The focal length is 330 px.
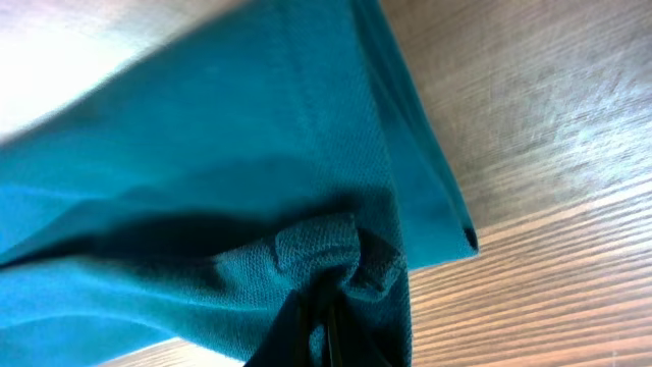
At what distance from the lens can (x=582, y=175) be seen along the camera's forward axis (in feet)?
0.455

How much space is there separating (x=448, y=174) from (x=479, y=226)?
0.116 ft

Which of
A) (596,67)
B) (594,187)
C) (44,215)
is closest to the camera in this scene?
(596,67)

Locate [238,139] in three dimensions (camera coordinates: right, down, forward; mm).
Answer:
(-38, -19, 149)

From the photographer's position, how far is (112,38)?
13.7cm

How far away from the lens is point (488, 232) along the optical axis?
6.39 inches

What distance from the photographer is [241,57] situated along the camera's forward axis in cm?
12.9

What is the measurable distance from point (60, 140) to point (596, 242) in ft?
0.870

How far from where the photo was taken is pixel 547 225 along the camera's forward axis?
15.5 centimetres

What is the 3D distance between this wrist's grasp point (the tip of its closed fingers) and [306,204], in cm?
6.8

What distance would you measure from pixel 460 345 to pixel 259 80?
205mm

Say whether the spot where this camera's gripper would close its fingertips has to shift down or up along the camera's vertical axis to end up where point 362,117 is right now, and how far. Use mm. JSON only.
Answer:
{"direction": "up", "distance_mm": 61}

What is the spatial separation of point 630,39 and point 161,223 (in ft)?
0.714

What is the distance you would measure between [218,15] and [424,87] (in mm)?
84

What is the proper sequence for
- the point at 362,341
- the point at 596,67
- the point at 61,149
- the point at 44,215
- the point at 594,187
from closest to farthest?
1. the point at 362,341
2. the point at 596,67
3. the point at 594,187
4. the point at 61,149
5. the point at 44,215

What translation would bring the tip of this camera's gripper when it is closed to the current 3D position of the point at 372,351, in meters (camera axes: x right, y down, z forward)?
(0.009, -0.004, -0.035)

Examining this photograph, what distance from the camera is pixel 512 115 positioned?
0.130m

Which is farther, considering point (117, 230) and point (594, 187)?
point (117, 230)

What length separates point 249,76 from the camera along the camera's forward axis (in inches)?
5.19

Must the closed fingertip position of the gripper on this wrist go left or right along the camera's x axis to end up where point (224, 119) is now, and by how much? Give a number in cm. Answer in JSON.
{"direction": "left", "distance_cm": 4.3}

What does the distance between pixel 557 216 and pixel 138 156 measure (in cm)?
20.1

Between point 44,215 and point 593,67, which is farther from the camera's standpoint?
point 44,215

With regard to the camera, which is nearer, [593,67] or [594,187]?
[593,67]

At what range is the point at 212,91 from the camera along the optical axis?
13.8 cm

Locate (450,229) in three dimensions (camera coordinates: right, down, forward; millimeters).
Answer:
(62, 23, 161)

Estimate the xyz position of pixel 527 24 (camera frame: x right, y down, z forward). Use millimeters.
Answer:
(70, -54, 112)

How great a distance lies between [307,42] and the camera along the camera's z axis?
4.78 inches
